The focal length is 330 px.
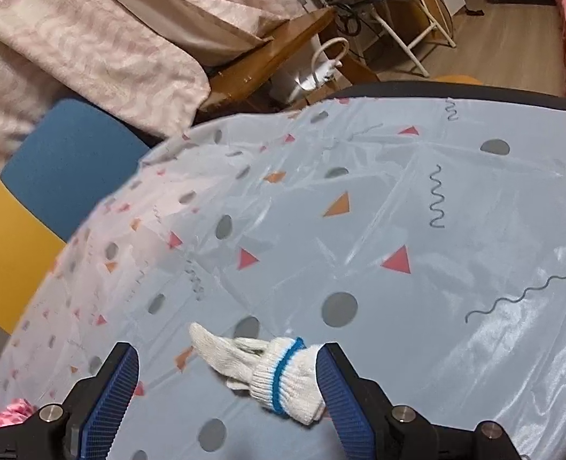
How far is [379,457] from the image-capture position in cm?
6.2

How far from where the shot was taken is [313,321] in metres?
0.26

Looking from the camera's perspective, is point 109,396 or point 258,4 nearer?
point 109,396

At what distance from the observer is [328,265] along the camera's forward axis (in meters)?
0.29

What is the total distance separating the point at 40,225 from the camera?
76.0 cm

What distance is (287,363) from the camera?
0.660 ft

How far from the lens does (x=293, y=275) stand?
1.004ft

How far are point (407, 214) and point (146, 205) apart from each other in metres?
0.43

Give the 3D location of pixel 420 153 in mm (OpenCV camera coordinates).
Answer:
(144, -80, 312)

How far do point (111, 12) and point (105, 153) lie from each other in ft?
1.62

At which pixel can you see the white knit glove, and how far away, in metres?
(266, 375), 0.202 metres

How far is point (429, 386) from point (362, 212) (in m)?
0.17

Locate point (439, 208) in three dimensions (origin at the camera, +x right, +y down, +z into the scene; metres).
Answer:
(0.135, -0.021, 0.259)

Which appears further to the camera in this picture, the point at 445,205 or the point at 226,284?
the point at 226,284

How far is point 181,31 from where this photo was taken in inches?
35.82

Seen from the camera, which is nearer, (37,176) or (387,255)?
(387,255)

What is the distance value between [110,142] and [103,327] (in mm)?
620

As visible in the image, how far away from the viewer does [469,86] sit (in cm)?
33.5
